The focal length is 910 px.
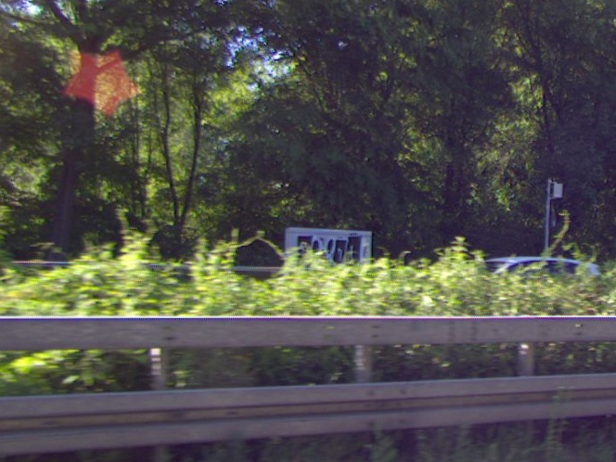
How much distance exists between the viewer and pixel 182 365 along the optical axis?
20.4 ft

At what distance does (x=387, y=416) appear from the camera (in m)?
6.09

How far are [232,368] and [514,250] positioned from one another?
23.0 m

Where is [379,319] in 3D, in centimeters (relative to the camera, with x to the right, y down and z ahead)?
(50, 59, 632)

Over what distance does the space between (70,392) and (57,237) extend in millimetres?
19489

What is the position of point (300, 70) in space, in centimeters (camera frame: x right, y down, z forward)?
(-11, -413, 2545)

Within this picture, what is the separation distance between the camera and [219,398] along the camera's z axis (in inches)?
227

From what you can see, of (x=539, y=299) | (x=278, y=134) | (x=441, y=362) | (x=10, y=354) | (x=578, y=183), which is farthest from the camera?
(x=578, y=183)

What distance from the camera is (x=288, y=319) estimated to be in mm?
6138

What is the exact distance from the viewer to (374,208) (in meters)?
28.8

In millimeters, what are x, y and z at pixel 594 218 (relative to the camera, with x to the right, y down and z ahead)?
(10518, -519, 32780)

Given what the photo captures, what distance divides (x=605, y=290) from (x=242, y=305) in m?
3.26

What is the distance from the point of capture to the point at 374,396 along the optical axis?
6.15 metres

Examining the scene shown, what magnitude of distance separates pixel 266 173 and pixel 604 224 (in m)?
12.5

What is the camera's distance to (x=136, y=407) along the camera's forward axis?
18.7 ft

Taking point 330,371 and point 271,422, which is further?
point 330,371

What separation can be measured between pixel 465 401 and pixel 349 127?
772 inches

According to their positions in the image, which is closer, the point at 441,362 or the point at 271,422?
the point at 271,422

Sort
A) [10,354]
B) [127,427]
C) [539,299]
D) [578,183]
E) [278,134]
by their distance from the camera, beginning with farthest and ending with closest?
[578,183] → [278,134] → [539,299] → [10,354] → [127,427]

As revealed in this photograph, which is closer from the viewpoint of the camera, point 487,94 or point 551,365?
point 551,365

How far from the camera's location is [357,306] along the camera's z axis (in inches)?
281

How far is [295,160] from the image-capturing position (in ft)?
77.2

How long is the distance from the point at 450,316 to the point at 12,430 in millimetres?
2783
